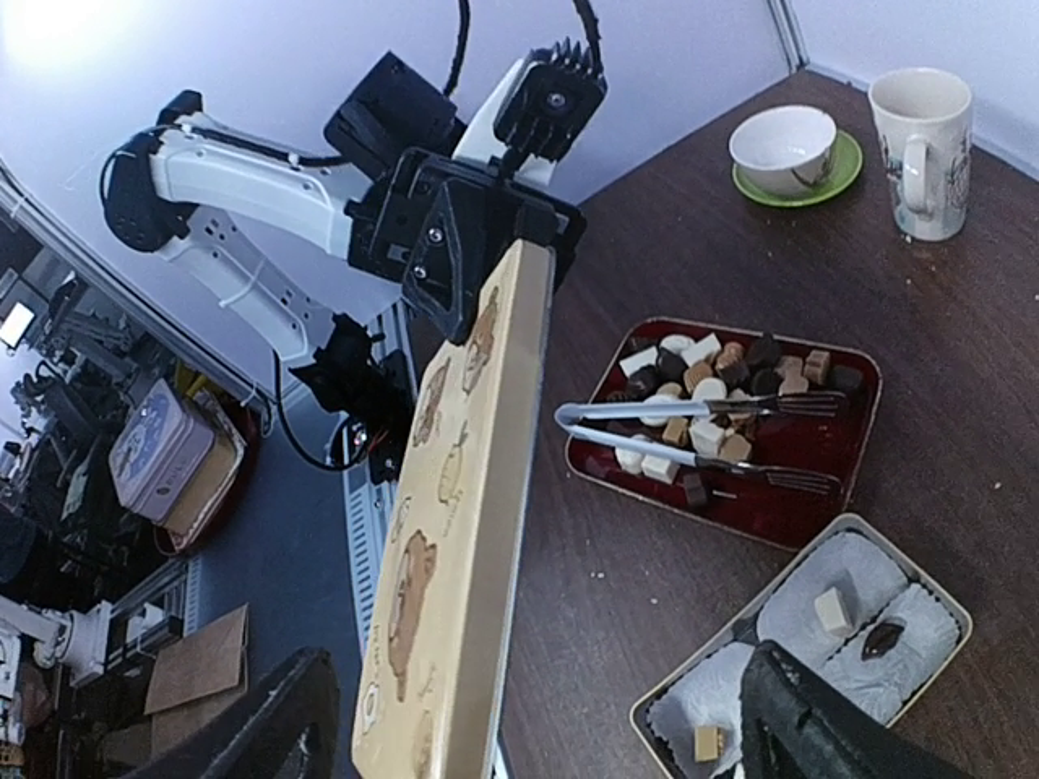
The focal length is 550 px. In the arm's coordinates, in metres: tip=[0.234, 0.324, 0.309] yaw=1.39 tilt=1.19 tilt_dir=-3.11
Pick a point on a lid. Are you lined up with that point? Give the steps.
Lid: pixel (427, 714)
Where the gripper would land if lowered vertically: (752, 735)
Gap right in the picture: about -0.044 m
Gap up in the picture: about -0.002 m
Picture right, in the arm's axes = (cos(yaw), sin(yaw)) = (cos(1.39), sin(1.39)) = (0.180, 0.984)
Picture up, in the arm's axes = (-sin(yaw), cos(yaw)) = (-0.984, 0.180)
Move = gap right * picture right + gap up * picture up = -0.044 * (0.180, 0.984) + (-0.002) * (-0.984, 0.180) = (-0.006, -0.044) m
Goal = tip + move = (0.234, 0.324) + (-0.006, -0.044) = (0.228, 0.280) m
Length of the move = sqrt((-0.006)^2 + (-0.044)^2) = 0.044 m
Lined up (within 0.02 m)? 0.044 >= 0.02, so no
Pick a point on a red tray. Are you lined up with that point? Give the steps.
Red tray: pixel (784, 518)
Where the gripper would land if lowered vertically: (752, 735)
Gap right in the picture: about 0.052 m
Gap up in the picture: about 0.146 m
Picture right, in the arm's axes = (cos(yaw), sin(yaw)) = (cos(1.39), sin(1.39)) = (0.180, 0.984)
Picture up, in the arm's axes = (-sin(yaw), cos(yaw)) = (-0.984, 0.180)
Move = gap right * picture right + gap up * picture up = 0.052 * (0.180, 0.984) + 0.146 * (-0.984, 0.180) = (-0.134, 0.077) m
Goal = tip + move = (0.234, 0.324) + (-0.134, 0.077) = (0.100, 0.401) m
Length of the move = sqrt((-0.134)^2 + 0.077^2) = 0.155 m
Lined up (within 0.02 m)? 0.155 >= 0.02, so no
